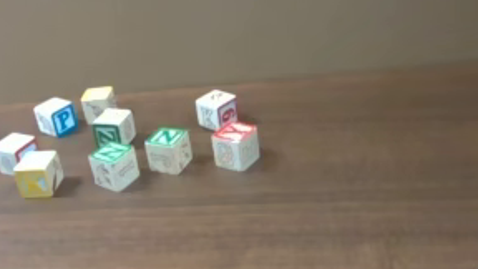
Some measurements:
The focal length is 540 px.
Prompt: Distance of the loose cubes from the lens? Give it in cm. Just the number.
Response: 45.9

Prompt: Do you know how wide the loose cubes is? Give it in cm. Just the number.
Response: 4.0

